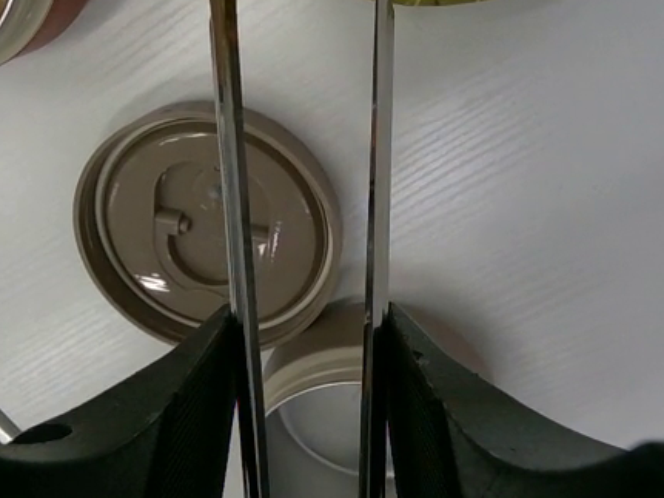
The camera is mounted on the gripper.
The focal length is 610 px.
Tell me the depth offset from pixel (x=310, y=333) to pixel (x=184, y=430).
roughly -19.0 centimeters
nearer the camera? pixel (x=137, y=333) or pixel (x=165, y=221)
pixel (x=165, y=221)
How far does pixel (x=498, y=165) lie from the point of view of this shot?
roughly 24.3 centimeters
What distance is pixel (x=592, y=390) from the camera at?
roughly 29.0 centimeters
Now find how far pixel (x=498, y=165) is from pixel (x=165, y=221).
roughly 14.4 centimeters
